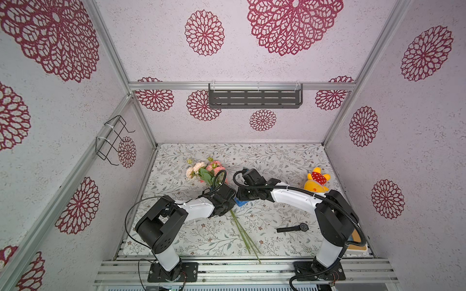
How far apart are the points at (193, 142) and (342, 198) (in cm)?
98.8
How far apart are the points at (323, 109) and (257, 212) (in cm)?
73.0
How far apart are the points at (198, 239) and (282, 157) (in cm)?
69.9
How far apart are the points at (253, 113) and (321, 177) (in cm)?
54.0
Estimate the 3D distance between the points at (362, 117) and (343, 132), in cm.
16.2
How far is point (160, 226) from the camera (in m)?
0.468
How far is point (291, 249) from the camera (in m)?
0.818
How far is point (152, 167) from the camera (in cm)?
113.7
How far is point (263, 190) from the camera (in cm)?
66.0
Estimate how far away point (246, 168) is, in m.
1.112
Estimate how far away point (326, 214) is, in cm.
46.6
